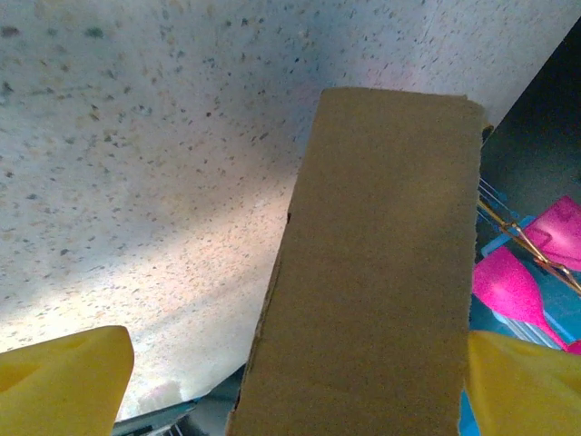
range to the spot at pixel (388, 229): 0.100m
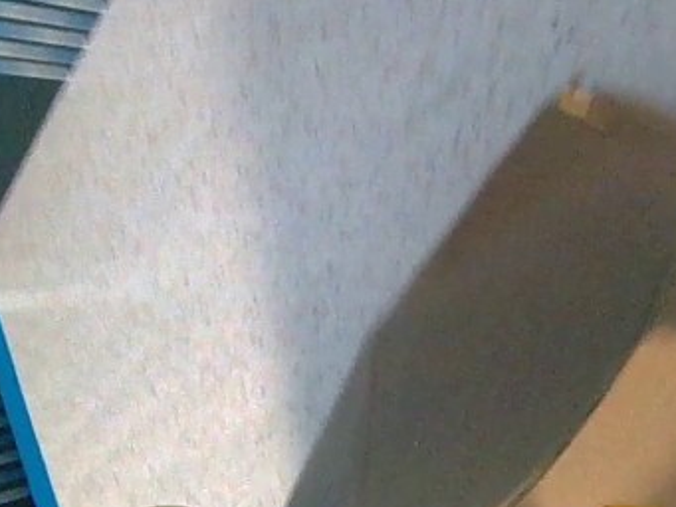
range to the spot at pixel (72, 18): 0.554m
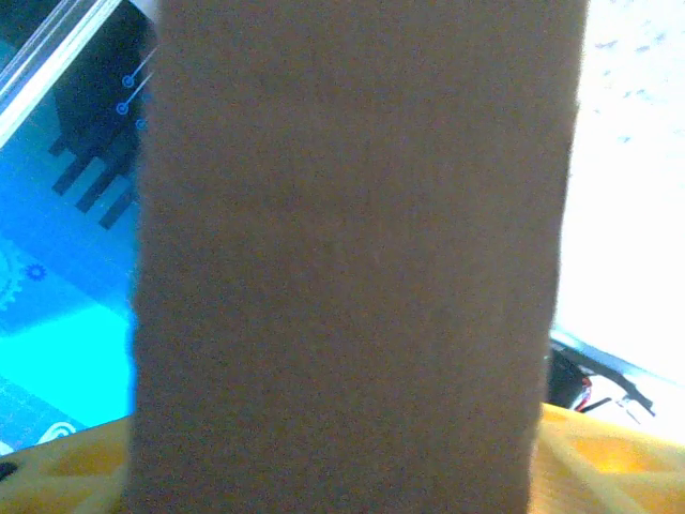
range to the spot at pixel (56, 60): 0.618m
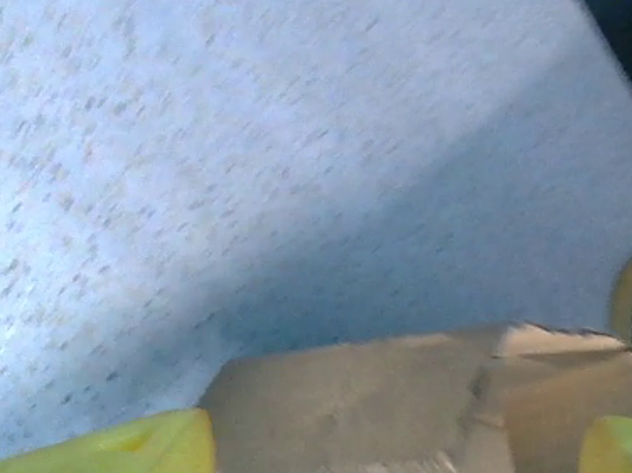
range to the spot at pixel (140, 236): 0.293m
